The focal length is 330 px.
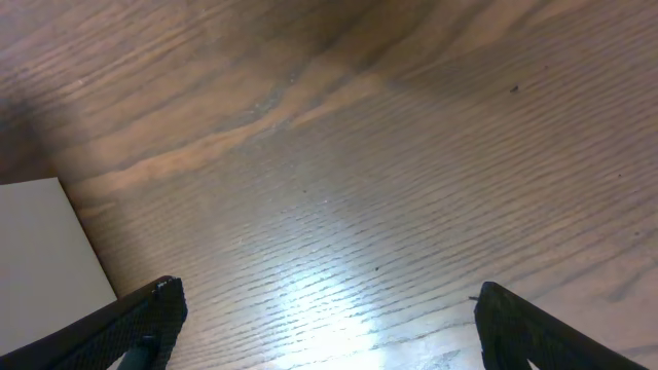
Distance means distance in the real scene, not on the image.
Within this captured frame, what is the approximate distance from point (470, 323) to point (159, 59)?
10.59 inches

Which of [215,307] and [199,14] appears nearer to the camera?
[199,14]

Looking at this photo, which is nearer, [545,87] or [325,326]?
[545,87]

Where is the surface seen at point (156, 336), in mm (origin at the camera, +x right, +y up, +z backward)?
(-47, -42, -91)

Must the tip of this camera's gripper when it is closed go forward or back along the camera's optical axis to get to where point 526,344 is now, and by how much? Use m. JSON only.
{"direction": "back", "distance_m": 0.017}

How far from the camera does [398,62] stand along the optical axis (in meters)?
0.202

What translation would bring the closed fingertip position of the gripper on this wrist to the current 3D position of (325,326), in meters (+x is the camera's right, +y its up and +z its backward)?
(0.000, -0.064, -0.136)

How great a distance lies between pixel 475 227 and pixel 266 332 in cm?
16.0

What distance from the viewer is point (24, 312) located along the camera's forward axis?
18.5cm

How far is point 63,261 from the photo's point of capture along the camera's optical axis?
0.216 m

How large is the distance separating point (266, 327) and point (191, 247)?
0.255ft

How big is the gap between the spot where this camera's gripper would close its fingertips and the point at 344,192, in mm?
126

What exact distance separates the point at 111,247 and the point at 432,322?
23.3 cm

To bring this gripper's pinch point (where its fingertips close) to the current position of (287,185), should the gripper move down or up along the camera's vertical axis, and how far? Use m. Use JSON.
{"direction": "up", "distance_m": 0.034}

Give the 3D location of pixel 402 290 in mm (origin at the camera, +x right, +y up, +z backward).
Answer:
(51, -71, -222)

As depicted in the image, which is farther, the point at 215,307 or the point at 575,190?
the point at 215,307

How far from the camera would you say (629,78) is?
0.622 feet

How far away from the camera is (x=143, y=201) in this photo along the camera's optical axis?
0.233 metres

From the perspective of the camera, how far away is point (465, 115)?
0.202 metres

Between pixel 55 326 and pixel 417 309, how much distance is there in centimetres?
22.4

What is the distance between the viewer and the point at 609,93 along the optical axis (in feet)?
0.629

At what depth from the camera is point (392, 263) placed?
22.0 cm

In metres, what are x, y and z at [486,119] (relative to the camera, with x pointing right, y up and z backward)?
(0.097, 0.039, -0.201)

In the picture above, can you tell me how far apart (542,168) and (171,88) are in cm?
24.1

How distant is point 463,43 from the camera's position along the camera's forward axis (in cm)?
19.6
